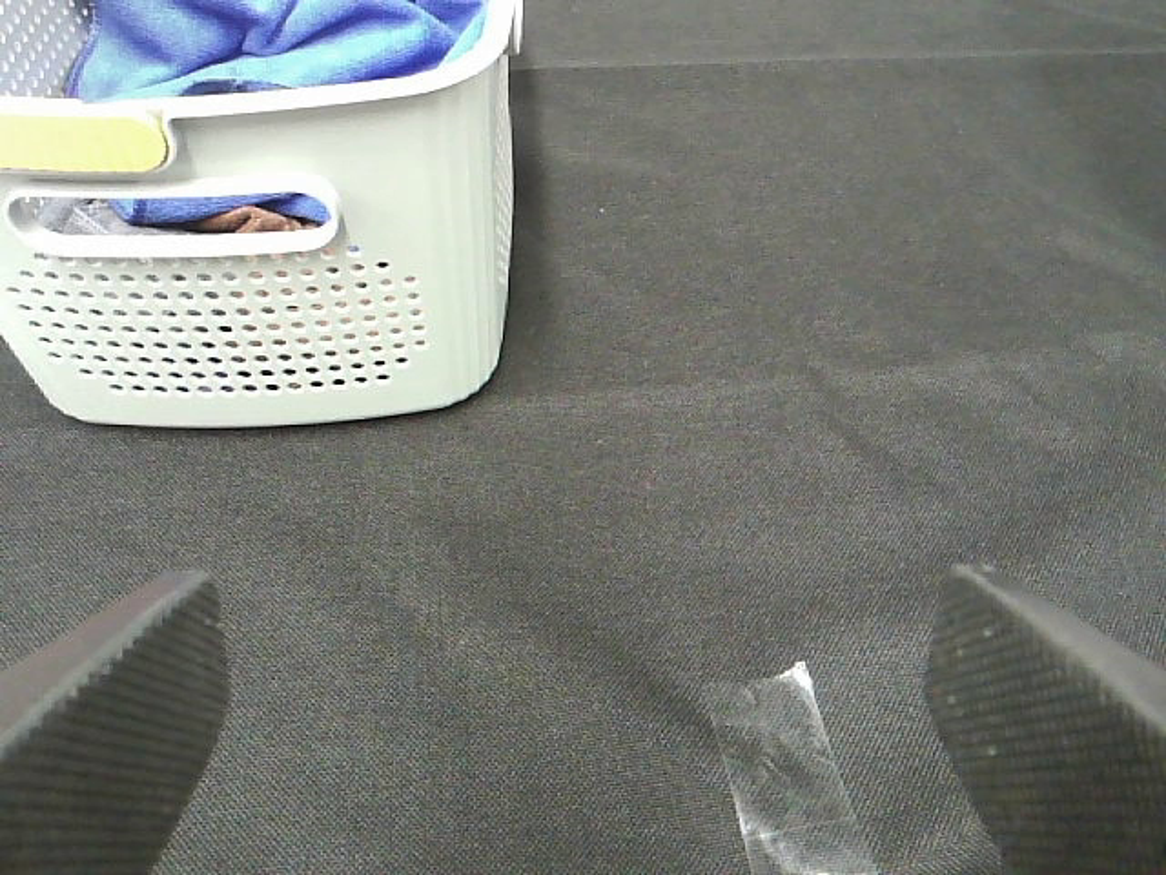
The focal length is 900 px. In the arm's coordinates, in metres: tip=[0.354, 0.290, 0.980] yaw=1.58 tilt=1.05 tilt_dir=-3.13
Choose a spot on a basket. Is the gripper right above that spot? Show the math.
Basket: at (274, 312)
Going straight down, the gripper lands: below the picture
Offset right in the picture ~ -0.129 m
Offset up in the picture ~ 0.224 m
Picture right, in the arm's axes = (cos(yaw), sin(yaw)) = (cos(1.58), sin(1.58)) = (-0.009, 1.000)
Picture up, in the arm's axes = (-sin(yaw), cos(yaw)) = (-1.000, -0.009)
Move = offset right * picture right + offset up * picture up = -0.129 * (-0.009, 1.000) + 0.224 * (-1.000, -0.009) = (-0.223, -0.131) m
Goal = tip + move = (0.354, 0.290) + (-0.223, -0.131) = (0.131, 0.159) m
Length of the move = sqrt((-0.223)**2 + (-0.131)**2) = 0.259 m
Lined up (within 0.02 m)? 0.259 >= 0.02, so no
